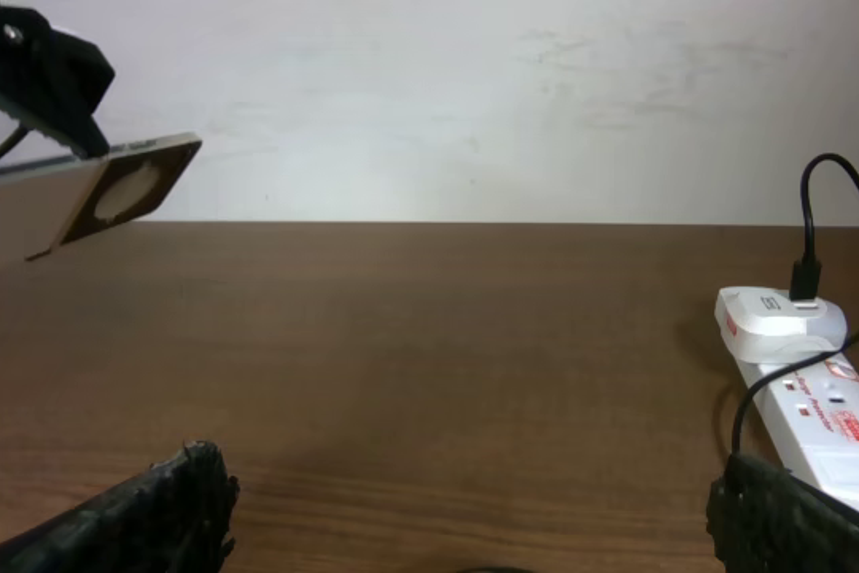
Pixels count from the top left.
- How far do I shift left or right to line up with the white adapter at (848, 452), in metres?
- right: 0.20 m
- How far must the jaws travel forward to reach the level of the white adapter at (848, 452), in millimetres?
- 140 mm
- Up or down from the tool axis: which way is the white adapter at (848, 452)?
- down
